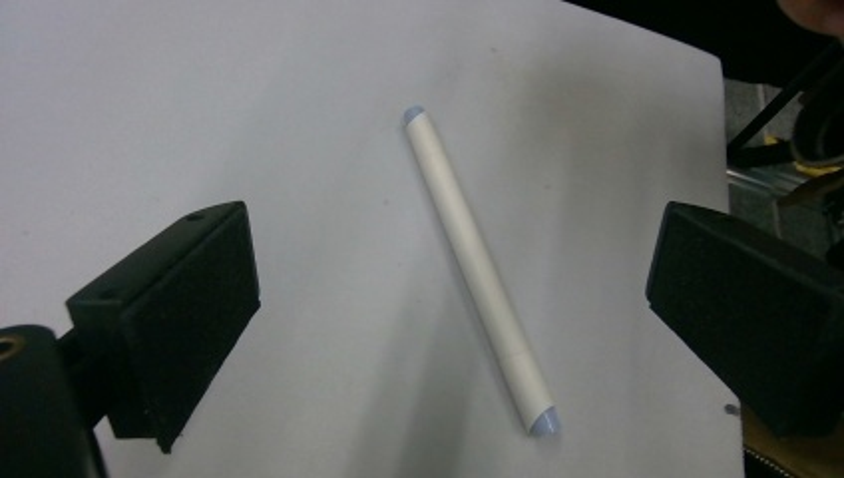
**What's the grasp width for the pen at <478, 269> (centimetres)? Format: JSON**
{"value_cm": 1.4}

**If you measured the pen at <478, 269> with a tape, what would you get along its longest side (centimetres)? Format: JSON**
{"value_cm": 15.2}

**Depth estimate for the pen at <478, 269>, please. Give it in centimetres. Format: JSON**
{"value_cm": 17.4}

